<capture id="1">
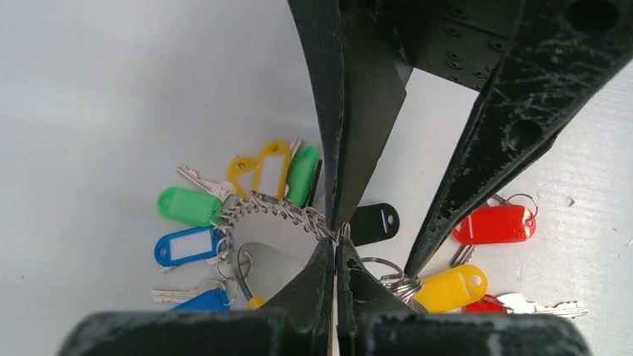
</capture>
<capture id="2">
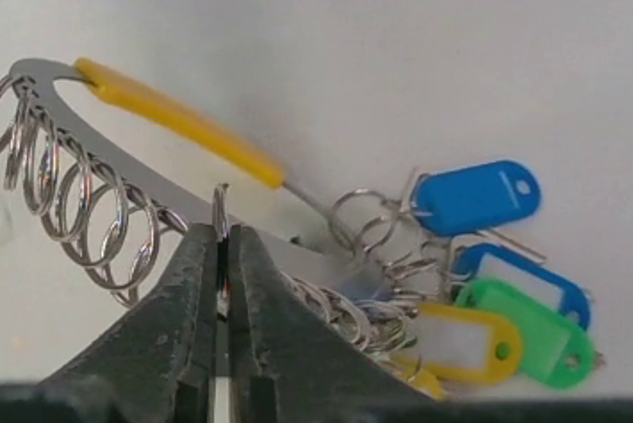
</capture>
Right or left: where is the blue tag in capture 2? right
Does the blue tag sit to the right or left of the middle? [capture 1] left
